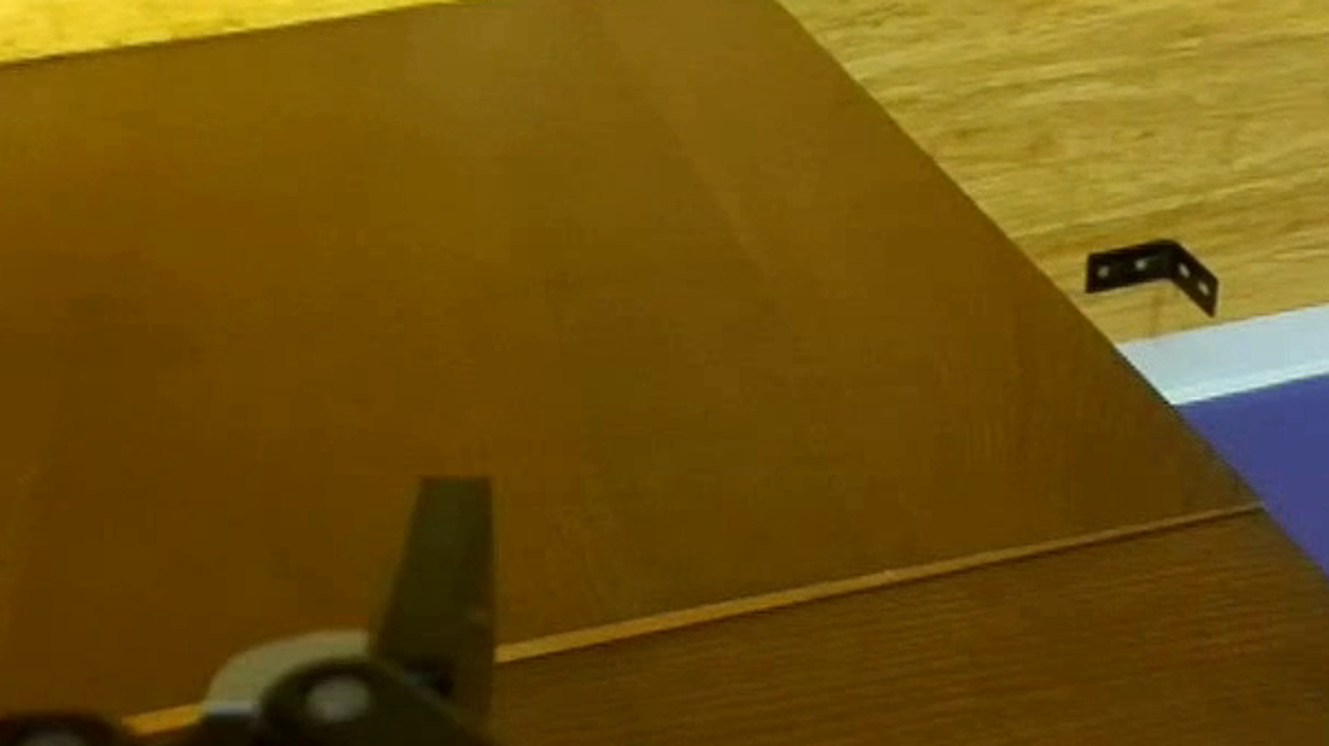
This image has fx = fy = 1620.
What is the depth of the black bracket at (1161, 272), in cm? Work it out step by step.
Physical size ≈ 12.9 cm
Endpoints: (1087, 259), (1219, 282)
Size in pixels = √((1219 − 1087)² + (282 − 259)²) = 134 px
Distance = focal length × physical size / size in pixels = 1620 × 12.9 / 134 = 156.0 cm
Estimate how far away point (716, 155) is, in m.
0.898
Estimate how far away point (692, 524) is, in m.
0.589
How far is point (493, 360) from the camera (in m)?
0.707
